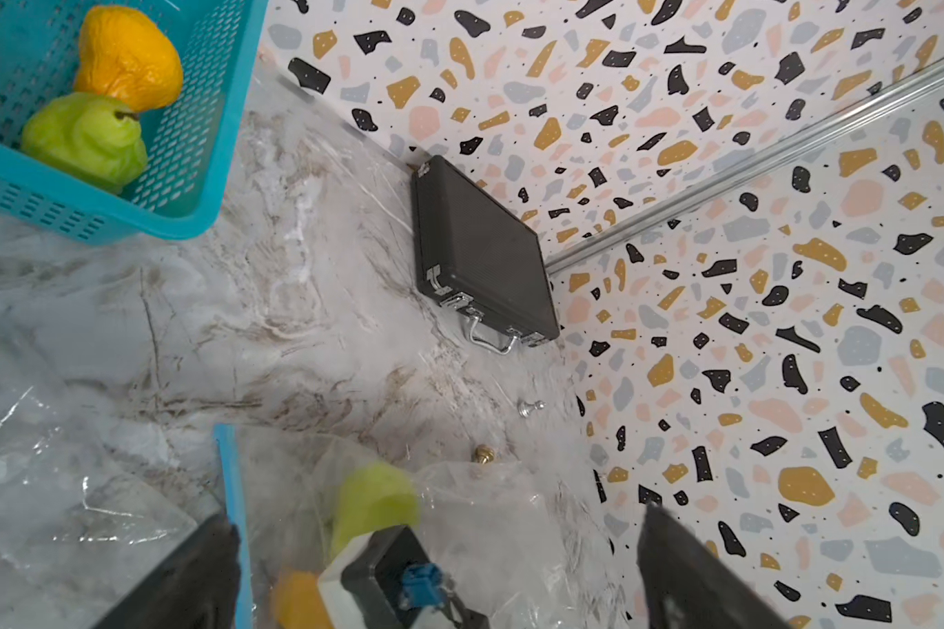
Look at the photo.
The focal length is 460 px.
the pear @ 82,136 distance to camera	29.5 centimetres
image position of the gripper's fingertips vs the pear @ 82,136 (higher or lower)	lower
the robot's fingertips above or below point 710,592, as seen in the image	above
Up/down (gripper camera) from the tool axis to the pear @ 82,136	up
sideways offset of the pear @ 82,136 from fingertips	left by 22.7 centimetres
